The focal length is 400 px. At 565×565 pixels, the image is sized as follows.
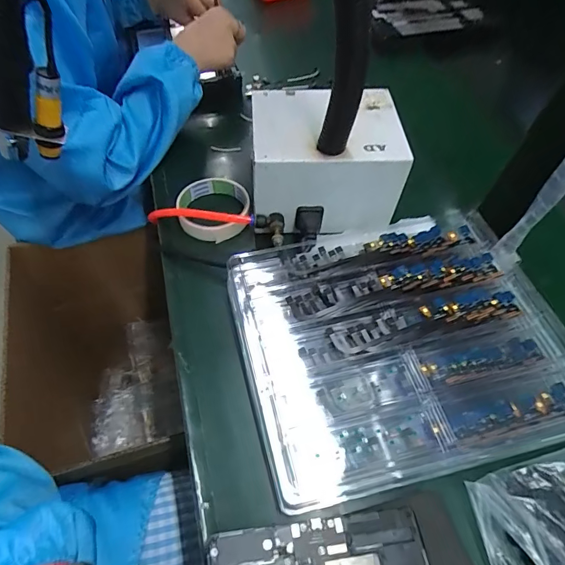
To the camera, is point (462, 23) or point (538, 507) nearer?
point (538, 507)

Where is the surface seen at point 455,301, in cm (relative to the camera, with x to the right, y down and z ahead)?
(15.8, 1.8, 37.8)

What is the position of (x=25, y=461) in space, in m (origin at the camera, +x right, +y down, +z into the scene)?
(-0.223, 0.156, 0.330)

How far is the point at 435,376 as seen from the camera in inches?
13.83

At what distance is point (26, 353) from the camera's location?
92.8cm

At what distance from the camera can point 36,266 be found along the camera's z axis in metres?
0.87

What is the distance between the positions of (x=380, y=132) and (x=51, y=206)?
19.07 inches

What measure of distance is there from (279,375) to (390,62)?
0.58 m

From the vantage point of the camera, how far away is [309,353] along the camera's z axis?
358mm

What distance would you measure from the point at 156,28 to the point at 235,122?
265 millimetres

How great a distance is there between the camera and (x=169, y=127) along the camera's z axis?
0.50 meters

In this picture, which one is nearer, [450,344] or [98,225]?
[450,344]

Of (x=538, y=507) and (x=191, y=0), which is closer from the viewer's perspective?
(x=538, y=507)

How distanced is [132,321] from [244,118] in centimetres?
56.1

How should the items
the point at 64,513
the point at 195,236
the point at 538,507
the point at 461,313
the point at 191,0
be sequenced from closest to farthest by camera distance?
the point at 64,513
the point at 538,507
the point at 461,313
the point at 195,236
the point at 191,0

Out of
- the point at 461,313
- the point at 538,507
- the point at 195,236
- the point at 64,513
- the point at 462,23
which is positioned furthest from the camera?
the point at 462,23

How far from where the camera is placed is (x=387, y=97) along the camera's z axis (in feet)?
1.46

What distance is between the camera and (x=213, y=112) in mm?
629

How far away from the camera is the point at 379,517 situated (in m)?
0.28

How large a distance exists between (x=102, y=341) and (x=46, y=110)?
753 mm

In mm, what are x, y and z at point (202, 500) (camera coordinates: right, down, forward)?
(-63, 174, 308)

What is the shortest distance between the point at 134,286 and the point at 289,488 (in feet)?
2.35

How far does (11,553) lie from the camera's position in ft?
0.75
